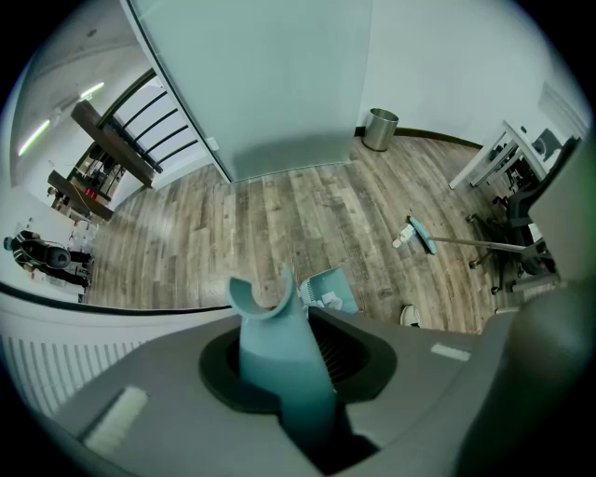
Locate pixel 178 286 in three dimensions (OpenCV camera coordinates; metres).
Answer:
(-0.768, 0.306, 0.713)

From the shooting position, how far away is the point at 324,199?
833 millimetres

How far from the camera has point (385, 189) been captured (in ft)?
2.72

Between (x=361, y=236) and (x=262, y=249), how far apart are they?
1.813 feet

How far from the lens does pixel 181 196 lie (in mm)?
988

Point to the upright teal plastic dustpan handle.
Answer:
(273, 343)

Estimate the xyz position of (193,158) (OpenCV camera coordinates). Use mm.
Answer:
(-983, -751, 1028)

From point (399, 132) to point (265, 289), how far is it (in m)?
1.78

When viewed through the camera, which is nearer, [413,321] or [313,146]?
[413,321]

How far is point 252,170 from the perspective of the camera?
89.3 cm

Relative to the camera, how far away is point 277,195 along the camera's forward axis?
34.44 inches

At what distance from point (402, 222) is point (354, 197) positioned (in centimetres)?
33.9

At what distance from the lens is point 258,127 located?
0.62 m

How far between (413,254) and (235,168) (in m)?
1.23

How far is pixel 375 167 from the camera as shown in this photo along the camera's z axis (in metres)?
0.91

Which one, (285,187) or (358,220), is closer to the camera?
(358,220)

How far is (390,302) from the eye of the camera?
23.56 inches

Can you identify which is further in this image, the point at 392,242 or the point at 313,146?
the point at 313,146
